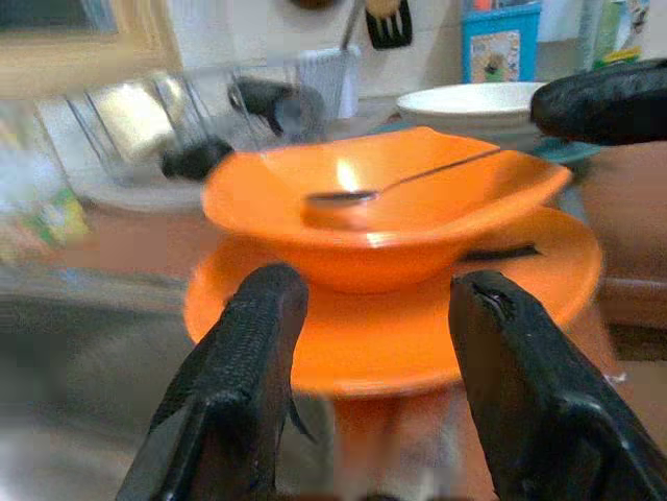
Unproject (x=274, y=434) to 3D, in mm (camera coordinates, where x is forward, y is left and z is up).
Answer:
(71, 11, -31)

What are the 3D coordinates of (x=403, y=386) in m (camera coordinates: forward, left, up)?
(0.156, -0.024, -0.050)

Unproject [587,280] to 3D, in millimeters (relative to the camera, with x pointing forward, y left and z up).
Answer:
(207, -123, -14)

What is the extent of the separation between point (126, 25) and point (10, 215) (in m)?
0.45

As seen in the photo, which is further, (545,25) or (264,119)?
(545,25)

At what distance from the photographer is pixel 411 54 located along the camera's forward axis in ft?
2.43

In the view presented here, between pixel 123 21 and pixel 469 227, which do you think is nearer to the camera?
pixel 469 227

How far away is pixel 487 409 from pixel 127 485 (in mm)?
61

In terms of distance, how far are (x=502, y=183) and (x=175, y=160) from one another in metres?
0.30

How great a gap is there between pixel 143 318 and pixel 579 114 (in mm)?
273

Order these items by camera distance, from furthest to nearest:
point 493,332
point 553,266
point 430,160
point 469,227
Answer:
point 430,160
point 553,266
point 469,227
point 493,332

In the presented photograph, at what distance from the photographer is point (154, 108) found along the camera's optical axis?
48.2 centimetres

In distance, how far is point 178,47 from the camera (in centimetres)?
69.6

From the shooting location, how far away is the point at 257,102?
607 millimetres

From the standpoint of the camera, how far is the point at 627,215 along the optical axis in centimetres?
29.8

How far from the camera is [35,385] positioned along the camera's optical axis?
1.137 ft

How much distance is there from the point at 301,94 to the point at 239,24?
37.3cm

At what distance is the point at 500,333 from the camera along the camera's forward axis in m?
0.07

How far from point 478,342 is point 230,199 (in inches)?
6.86

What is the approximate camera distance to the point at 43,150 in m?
0.36

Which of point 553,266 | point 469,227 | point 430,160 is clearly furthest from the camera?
point 430,160

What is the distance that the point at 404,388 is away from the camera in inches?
6.13

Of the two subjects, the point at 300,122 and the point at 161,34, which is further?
the point at 161,34
